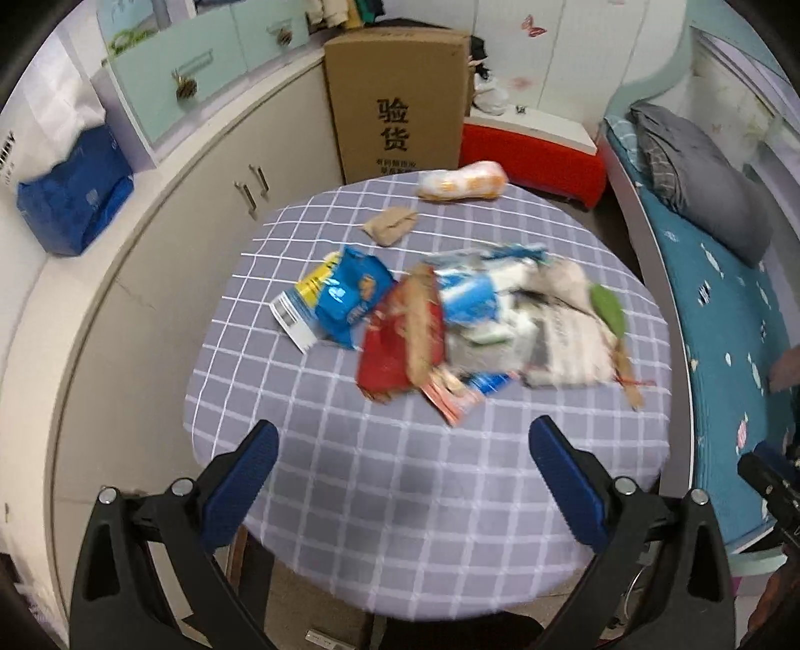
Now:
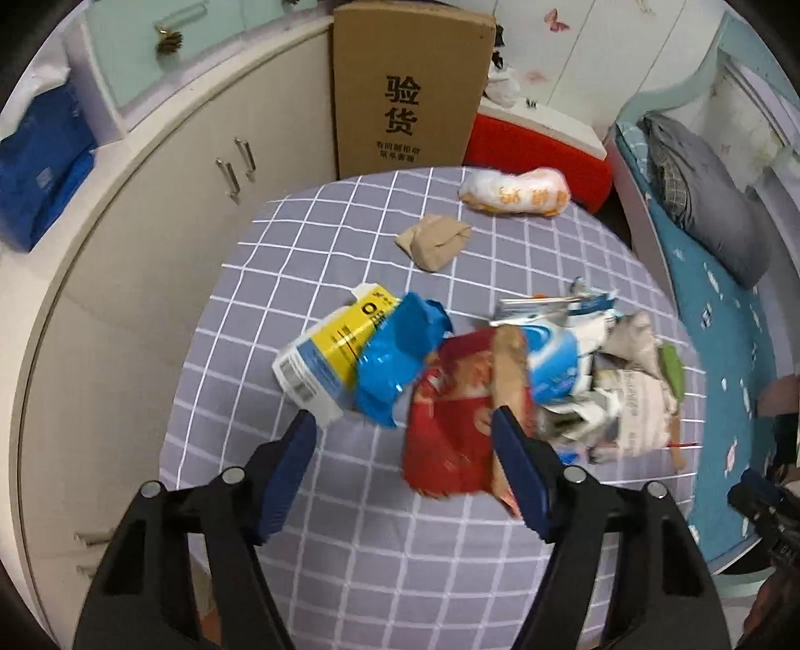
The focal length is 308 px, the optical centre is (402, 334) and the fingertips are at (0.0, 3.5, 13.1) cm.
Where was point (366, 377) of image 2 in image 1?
[324, 301]
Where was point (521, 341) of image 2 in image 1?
[429, 273]
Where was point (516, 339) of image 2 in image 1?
[424, 271]
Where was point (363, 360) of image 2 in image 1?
[322, 291]
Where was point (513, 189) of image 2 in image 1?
[450, 179]
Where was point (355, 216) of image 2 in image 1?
[335, 214]
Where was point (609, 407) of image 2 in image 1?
[531, 334]
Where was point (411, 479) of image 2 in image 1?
[362, 384]
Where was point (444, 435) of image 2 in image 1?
[382, 349]
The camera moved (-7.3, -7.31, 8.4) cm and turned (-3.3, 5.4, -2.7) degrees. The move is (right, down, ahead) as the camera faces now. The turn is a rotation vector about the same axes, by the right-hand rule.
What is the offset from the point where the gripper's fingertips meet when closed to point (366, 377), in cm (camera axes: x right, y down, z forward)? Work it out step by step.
Same point in image 1: (324, 301)
Lens distortion: small
With the camera's turn undone = (324, 301) rotated by (3.3, -5.4, 2.7) degrees = (294, 277)
Disparity in y = 277 − 377 = -100 px
Pixels from centre = 277 − 334 = -57 px
Depth = (focal length × move down − pixels from centre × move ahead) / disparity = (308 × (-7.31) − (-57) × 8.4) / (-100) = (-2251.48 − (-478.8)) / (-100) = -1772.68 / (-100) = 17.7 cm
Right of the camera = (x − centre x) × depth / focal length = (366 − 402) × 17.7 / 308 = -2.1 cm
Down from the camera = (y − centre y) × depth / focal length = (377 − 334) × 17.7 / 308 = 2.5 cm
From the fingertips = (right, down, depth) − fingertips = (-2.1, 2.5, 17.7) − (0.0, 3.5, 13.1) = (-2.1, -1.0, 4.6) cm
Between the fingers? no
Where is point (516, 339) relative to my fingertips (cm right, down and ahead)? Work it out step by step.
Same point in image 1: (424, 271)
Lens distortion: small
With the camera's turn undone = (424, 271) rotated by (3.3, -5.4, 2.7) degrees = (398, 253)
Disparity in x = 398 − 516 = -118 px
Pixels from centre = 398 − 402 = -4 px
Depth = (focal length × move right − pixels from centre × move ahead) / disparity = (308 × (-7.3) − (-4) × 8.4) / (-118) = (-2248.4 − (-33.6)) / (-118) = -2214.8 / (-118) = 18.8 cm
Right of the camera ≈ 7.3 cm
Down from the camera ≈ 0.3 cm
From the fingertips = (right, down, depth) − fingertips = (7.3, 0.3, 18.8) − (0.0, 3.5, 13.1) = (7.3, -3.2, 5.7) cm
Between the fingers? no
